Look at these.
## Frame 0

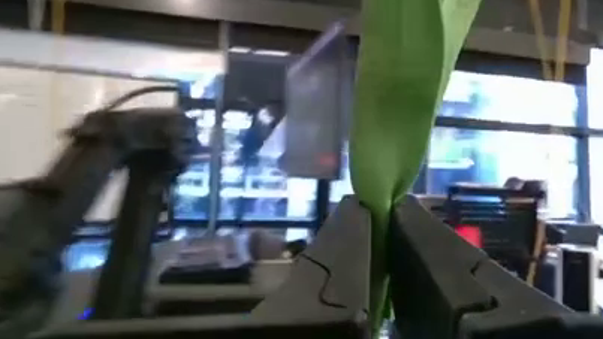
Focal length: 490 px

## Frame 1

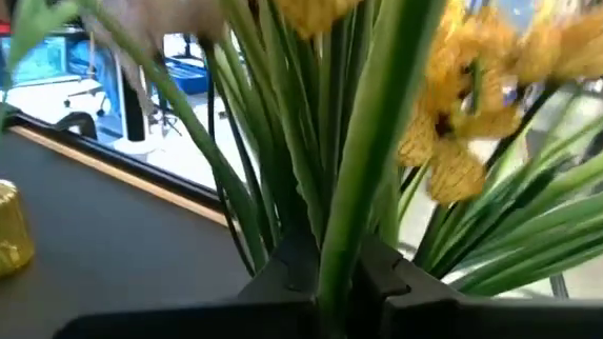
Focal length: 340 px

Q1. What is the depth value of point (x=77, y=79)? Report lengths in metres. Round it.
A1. about 2.7 m

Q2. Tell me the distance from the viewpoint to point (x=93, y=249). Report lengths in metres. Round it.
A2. about 0.4 m

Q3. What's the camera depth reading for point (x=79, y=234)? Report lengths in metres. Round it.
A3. about 0.4 m

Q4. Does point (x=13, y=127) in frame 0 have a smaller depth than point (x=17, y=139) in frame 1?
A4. no

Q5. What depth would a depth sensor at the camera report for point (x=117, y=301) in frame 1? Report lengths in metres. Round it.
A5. about 0.3 m

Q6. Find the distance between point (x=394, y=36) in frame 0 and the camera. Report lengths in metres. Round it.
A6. about 0.1 m

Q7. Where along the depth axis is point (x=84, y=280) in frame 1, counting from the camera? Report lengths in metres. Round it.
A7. about 0.3 m

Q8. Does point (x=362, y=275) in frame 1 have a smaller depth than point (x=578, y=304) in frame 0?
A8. yes

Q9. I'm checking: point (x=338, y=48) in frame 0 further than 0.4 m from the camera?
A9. yes

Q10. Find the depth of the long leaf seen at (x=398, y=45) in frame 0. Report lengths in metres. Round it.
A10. about 0.1 m

